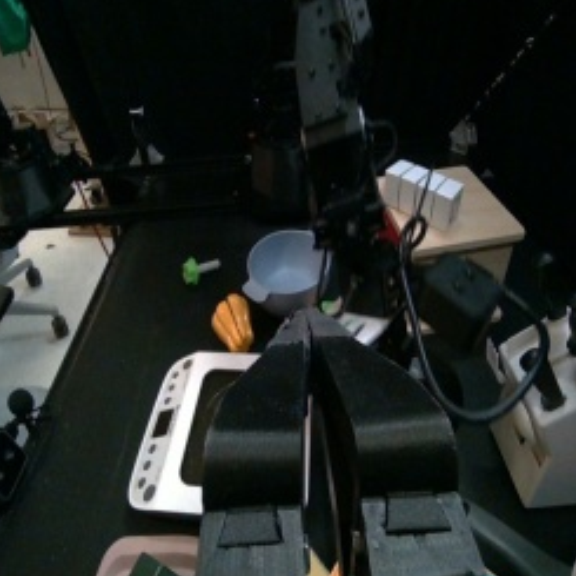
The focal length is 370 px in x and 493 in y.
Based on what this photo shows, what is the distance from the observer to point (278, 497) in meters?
0.072

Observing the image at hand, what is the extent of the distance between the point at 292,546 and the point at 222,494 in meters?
0.015

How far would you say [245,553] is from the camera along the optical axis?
0.220ft

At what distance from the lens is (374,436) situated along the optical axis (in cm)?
7.5

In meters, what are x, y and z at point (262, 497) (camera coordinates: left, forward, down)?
(0.005, 0.072, 0.030)

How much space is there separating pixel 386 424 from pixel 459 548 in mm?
21

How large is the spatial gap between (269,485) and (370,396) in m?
0.029

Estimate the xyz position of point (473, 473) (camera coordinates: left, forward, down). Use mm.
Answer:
(-193, 381, 145)

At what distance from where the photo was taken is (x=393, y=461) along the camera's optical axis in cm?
7.2

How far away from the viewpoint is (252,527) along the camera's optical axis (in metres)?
0.070

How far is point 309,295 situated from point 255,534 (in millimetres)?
421

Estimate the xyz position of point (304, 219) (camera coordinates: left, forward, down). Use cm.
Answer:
(-3.3, 73.6, -10.2)

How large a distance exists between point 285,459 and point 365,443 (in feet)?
0.056

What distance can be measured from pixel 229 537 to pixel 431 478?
4.0 centimetres

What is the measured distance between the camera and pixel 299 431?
7.5 centimetres

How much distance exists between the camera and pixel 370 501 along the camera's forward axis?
0.074m

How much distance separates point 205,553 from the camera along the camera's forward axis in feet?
0.220

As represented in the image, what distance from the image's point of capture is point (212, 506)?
0.072m
